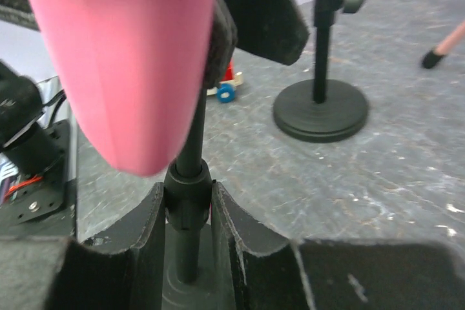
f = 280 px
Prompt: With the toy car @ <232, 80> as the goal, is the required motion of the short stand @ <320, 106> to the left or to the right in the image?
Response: left

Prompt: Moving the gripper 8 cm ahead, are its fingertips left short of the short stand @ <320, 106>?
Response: yes

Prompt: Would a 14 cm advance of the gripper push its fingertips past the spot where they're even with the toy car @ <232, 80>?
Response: no

